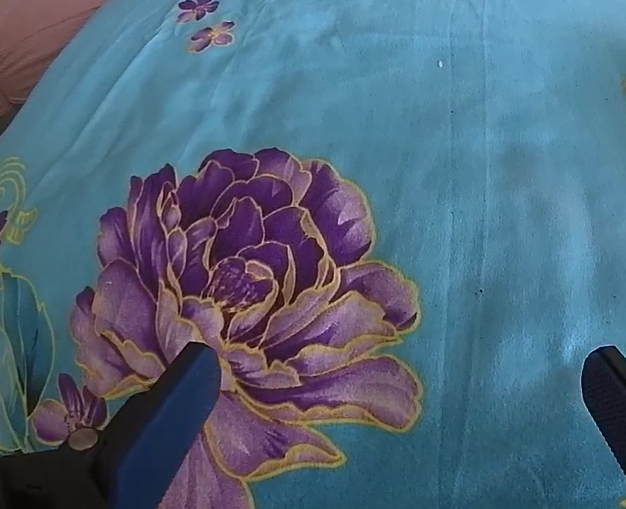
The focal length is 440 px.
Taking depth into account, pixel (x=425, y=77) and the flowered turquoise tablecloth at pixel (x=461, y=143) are 6.0 cm apart.
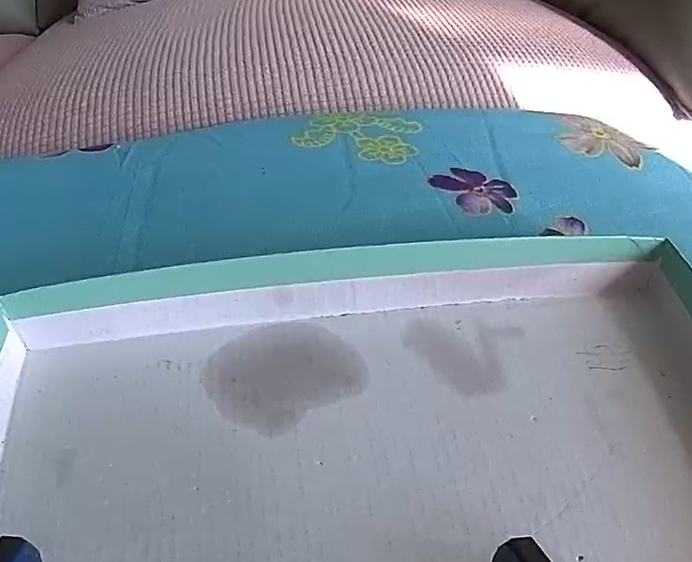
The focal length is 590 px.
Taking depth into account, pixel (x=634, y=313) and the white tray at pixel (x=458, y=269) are 8.8 cm apart.
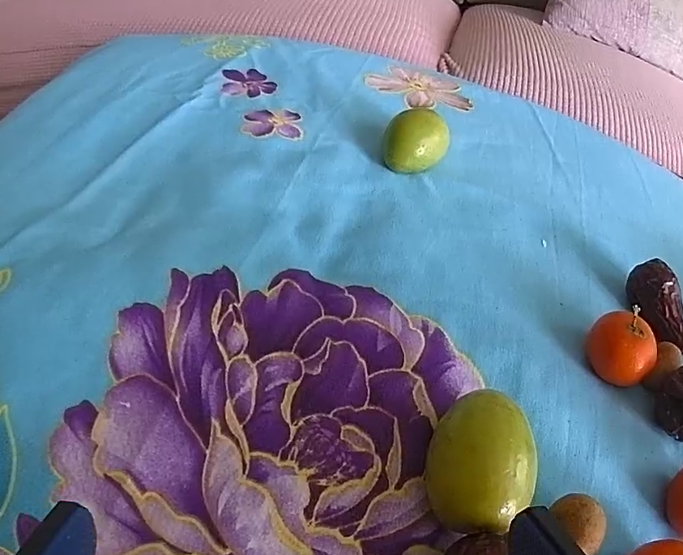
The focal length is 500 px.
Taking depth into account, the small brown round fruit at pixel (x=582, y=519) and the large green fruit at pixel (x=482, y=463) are 4.5 cm apart.
